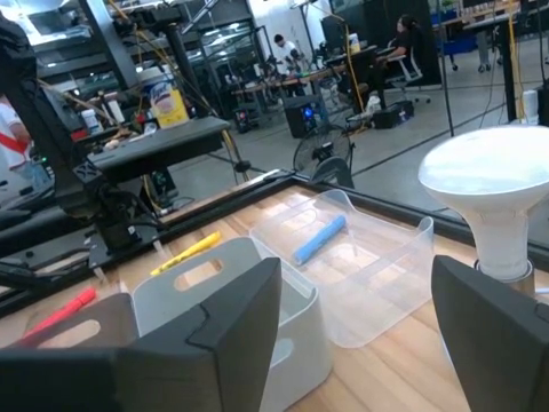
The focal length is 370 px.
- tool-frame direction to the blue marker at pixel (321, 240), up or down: down
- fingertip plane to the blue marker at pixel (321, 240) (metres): 0.392
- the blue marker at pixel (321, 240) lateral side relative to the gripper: left
